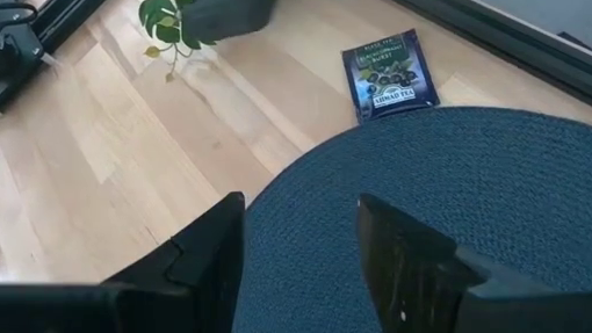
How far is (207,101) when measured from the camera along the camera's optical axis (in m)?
0.378

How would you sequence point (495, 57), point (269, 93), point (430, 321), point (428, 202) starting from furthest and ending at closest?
1. point (269, 93)
2. point (495, 57)
3. point (428, 202)
4. point (430, 321)

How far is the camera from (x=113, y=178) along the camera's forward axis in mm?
383

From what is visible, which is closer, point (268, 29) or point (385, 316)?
point (385, 316)

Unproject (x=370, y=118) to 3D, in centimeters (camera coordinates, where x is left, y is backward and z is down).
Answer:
(-6.1, -31.6, -4.0)

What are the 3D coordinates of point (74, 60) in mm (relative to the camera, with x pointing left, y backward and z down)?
(295, -470, -141)

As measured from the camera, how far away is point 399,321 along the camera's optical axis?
0.082 metres

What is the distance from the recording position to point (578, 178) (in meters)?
0.259

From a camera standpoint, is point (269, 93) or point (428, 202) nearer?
point (428, 202)

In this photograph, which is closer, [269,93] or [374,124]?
[374,124]

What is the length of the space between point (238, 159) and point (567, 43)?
0.267 m

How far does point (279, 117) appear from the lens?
346 mm

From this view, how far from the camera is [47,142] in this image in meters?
0.434

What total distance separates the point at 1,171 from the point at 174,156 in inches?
10.37

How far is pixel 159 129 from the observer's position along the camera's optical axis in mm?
385

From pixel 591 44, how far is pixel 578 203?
4.70 inches

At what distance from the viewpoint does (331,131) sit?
1.066 ft

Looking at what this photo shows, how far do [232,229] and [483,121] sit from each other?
0.258m

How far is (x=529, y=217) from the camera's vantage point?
0.851ft

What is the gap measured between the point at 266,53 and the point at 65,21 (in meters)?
0.323

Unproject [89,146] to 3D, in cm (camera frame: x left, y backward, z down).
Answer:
(23.5, -40.8, -2.2)

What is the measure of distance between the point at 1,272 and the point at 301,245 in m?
0.343

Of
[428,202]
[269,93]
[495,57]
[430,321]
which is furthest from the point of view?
[269,93]
